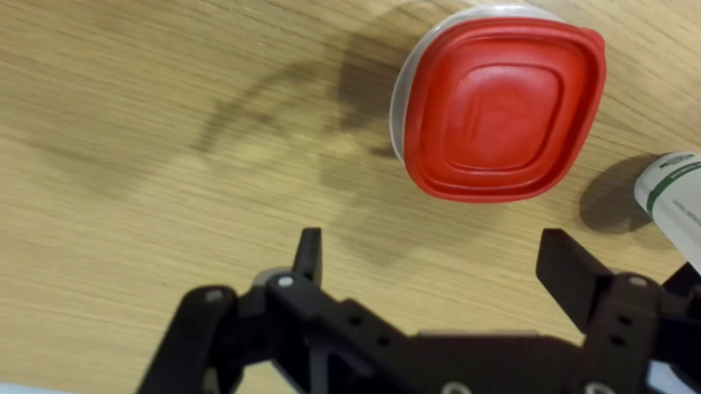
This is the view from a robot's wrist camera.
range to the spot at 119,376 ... 0.485m
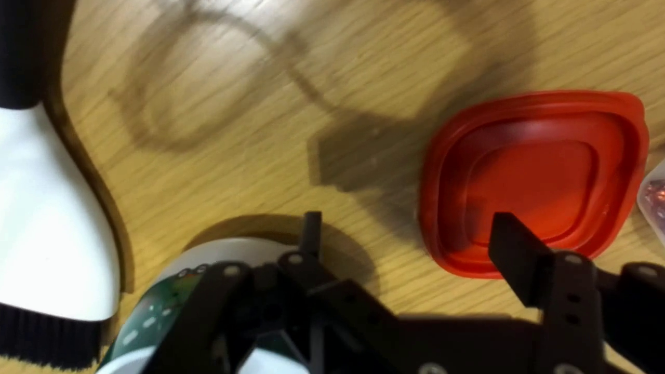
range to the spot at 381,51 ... 0.172m
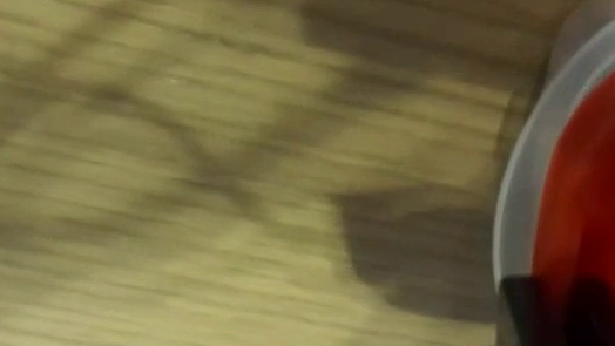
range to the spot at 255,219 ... 0.260m
